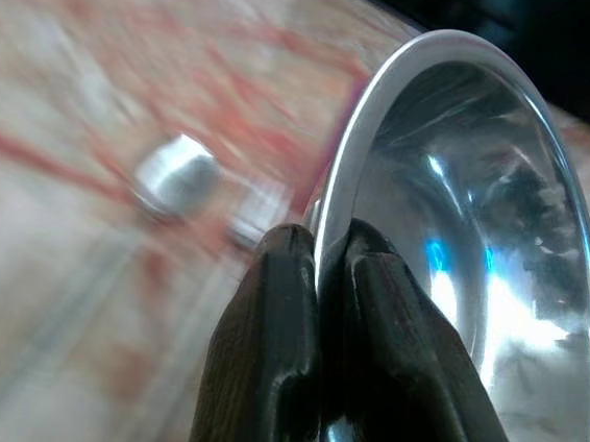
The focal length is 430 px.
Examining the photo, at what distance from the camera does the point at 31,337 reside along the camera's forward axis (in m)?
0.155

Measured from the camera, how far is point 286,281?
6.7 centimetres

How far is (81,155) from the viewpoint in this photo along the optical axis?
0.741 feet

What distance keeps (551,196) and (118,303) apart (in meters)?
0.187

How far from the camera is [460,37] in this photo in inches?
4.85

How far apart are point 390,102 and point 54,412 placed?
0.146 m

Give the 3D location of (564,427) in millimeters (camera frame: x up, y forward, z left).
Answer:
(-78, 162, -101)

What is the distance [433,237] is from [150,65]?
25.2 cm

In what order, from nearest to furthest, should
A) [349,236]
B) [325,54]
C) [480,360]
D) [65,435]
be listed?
[349,236], [65,435], [480,360], [325,54]

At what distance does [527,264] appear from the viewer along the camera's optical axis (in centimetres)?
18.2

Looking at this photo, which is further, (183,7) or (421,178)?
(183,7)

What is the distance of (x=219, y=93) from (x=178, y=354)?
0.715ft

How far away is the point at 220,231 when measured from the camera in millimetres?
231

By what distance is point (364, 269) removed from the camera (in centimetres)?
7.2

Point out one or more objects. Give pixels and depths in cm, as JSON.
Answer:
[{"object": "fork", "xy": [253, 216], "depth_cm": 24.7}, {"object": "spoon", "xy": [174, 177], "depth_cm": 21.8}]

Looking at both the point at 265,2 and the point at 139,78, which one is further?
the point at 265,2

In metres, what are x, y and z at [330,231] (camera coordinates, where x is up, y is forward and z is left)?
(-0.002, 0.081, -0.007)

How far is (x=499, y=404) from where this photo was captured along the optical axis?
0.170 metres
